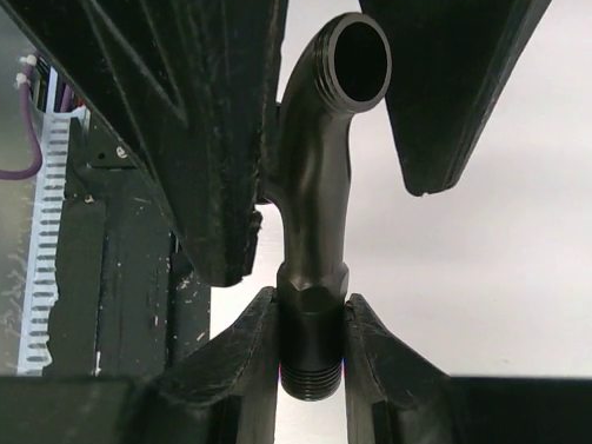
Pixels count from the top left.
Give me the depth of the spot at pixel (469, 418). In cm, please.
Looks like 3 cm.
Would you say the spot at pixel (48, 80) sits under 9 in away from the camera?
No.
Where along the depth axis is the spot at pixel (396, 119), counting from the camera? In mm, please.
It's 136 mm away.
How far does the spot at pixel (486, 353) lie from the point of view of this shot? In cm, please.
Approximately 38 cm.
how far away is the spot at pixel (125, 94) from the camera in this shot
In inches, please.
About 3 in.
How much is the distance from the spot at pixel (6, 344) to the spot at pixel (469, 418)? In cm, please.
~46 cm
